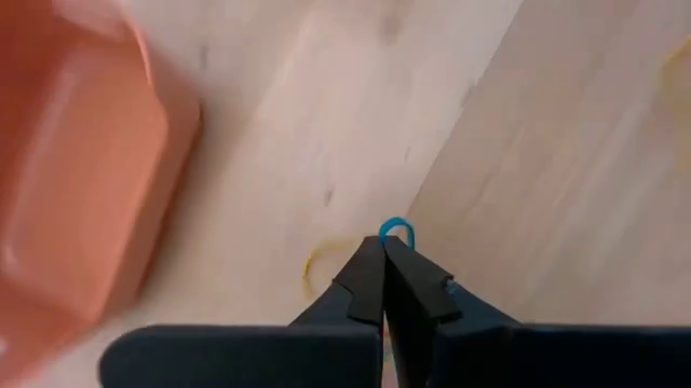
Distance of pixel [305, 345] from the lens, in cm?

Approx. 3.5 centimeters.

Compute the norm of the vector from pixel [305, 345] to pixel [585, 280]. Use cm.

Approx. 17.5 centimeters.

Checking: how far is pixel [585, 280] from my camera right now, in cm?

Approx. 16.4 centimeters.

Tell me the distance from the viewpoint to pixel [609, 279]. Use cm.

Approx. 16.3 centimeters.

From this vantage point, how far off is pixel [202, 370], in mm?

Approx. 36 millimeters.

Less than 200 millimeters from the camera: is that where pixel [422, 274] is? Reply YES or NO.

YES.

